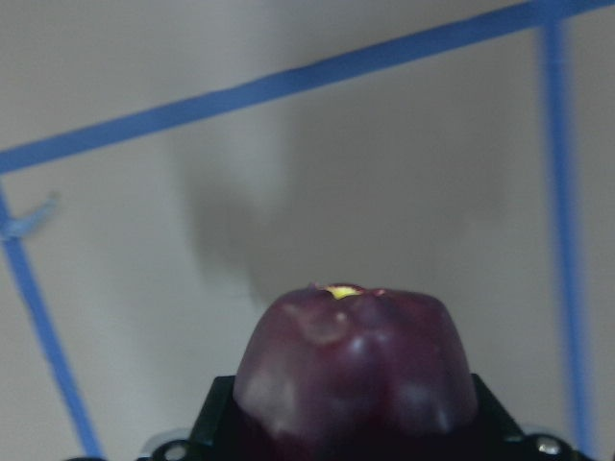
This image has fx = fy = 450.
From where the picture was taken, the surface at (520, 201) is about 7.7 inches away.
The surface at (498, 417) lies at roughly 4.7 inches from the camera.
Measured from the camera, the surface at (422, 337) is 5.8 inches away.
In terms of distance to the camera, between the surface at (146, 446) and the surface at (163, 34) the larger belongs to the surface at (146, 446).
Of the surface at (232, 379) and the surface at (547, 376), the one with the larger depth is the surface at (547, 376).
The actual distance between the surface at (163, 34) and the surface at (498, 417) is close to 7.2 inches.
Measured in 3D, the distance from the surface at (146, 446) to the surface at (520, 201) is 8.4 inches.
